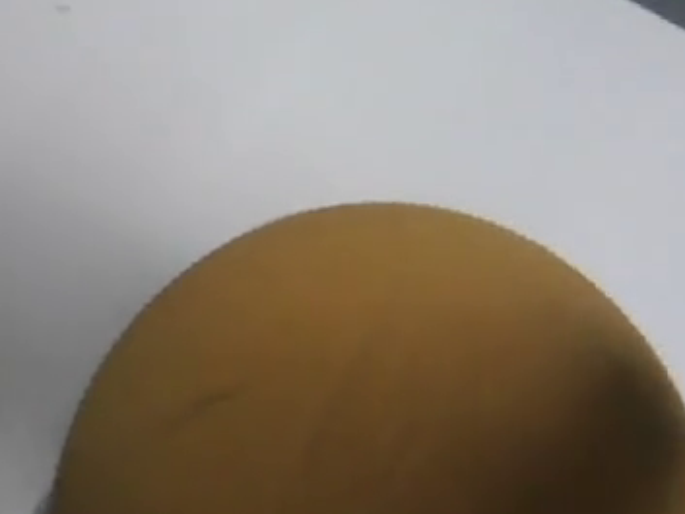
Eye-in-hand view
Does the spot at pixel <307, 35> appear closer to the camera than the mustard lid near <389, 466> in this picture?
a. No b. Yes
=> a. No
